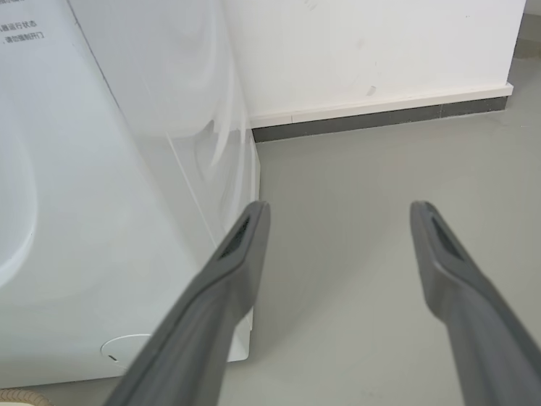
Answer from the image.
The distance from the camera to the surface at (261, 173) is 0.89 m.
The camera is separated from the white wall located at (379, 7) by 0.74 m.
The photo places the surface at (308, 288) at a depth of 0.63 m.
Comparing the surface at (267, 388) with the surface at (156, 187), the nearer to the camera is the surface at (156, 187).
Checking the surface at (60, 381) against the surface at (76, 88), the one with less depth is the surface at (76, 88).
